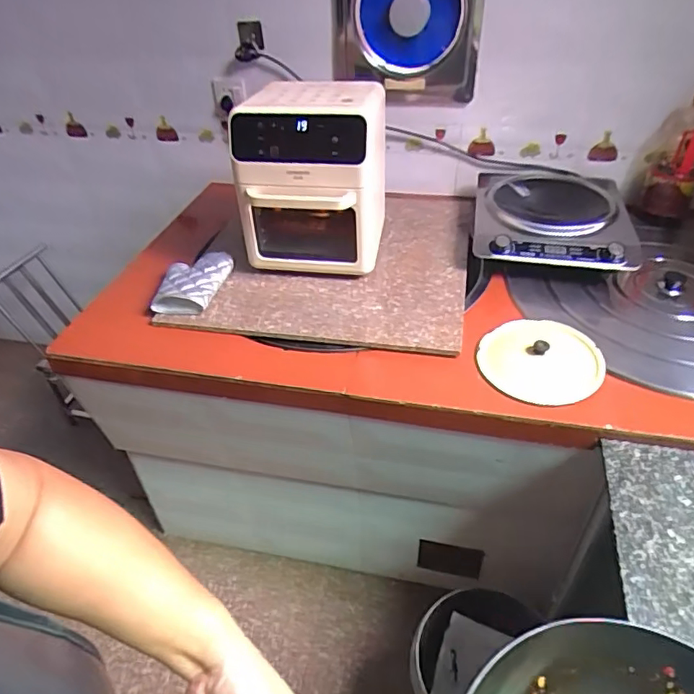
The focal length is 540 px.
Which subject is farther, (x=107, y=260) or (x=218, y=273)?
(x=107, y=260)

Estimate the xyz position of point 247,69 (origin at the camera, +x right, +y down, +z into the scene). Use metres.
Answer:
(-0.246, -0.684, 1.320)

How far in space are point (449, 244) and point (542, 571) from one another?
2.531 ft

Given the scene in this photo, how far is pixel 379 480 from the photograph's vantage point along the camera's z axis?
112.0 cm

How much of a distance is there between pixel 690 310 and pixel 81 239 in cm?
173.8

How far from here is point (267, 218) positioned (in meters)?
1.165

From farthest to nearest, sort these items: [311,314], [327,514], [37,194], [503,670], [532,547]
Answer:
[37,194] > [327,514] > [532,547] > [311,314] > [503,670]

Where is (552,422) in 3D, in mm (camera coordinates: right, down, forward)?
(327, 120, 851)

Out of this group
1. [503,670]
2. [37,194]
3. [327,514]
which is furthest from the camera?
[37,194]

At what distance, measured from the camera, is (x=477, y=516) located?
1170mm

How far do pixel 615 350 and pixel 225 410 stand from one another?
727mm

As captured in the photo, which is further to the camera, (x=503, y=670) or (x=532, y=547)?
(x=532, y=547)

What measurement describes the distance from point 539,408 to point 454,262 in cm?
39.3

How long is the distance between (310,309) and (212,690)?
737 mm

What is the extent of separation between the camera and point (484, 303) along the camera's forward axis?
1.057m

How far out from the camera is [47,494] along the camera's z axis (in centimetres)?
41.9

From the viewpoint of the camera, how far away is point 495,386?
90.8cm

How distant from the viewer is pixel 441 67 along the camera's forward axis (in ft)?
3.998

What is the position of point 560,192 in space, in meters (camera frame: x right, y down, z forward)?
(0.516, -0.372, 1.295)

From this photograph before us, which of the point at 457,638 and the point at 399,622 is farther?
the point at 399,622

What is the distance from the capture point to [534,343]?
0.929 m

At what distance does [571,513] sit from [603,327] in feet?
1.238

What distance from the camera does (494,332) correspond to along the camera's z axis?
3.187ft
